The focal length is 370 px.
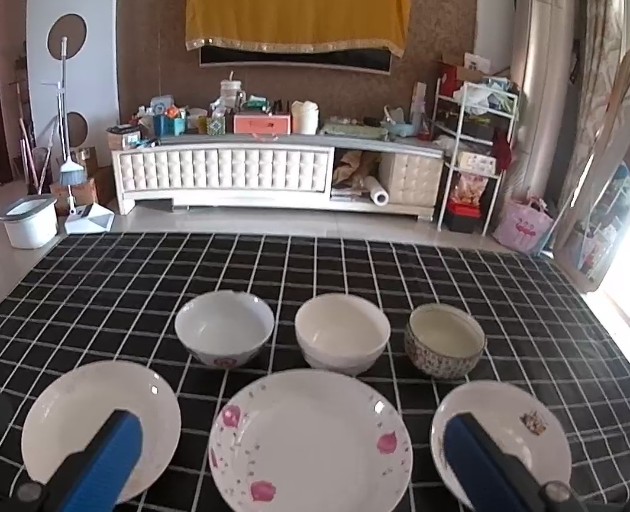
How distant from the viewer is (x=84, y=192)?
174.3 cm

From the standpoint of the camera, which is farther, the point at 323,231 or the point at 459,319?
the point at 323,231

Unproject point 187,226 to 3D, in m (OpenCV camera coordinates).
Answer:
(-0.633, -0.157, 1.726)

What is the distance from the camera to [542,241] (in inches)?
69.96

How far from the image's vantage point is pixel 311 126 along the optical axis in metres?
1.741

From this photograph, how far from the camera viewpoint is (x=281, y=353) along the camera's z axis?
1.457 feet

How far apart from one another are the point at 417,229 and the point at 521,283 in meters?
1.275

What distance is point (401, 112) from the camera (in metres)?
1.970

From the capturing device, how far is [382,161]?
2.044 m

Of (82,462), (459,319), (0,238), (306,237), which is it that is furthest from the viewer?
(0,238)

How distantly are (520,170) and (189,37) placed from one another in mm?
1957

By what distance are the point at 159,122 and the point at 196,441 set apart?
1.736m

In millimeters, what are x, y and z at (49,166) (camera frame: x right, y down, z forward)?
(-1660, -644, 1808)

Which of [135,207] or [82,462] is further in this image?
[135,207]

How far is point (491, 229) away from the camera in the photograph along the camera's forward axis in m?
1.969

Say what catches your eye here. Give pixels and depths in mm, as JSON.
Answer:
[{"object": "dark motif", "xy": [533, 424], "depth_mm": 338}, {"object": "red flower", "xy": [225, 362], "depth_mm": 370}, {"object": "table", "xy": [498, 286], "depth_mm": 636}]

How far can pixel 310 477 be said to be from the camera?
0.954 feet

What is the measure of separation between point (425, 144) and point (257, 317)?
5.662 feet
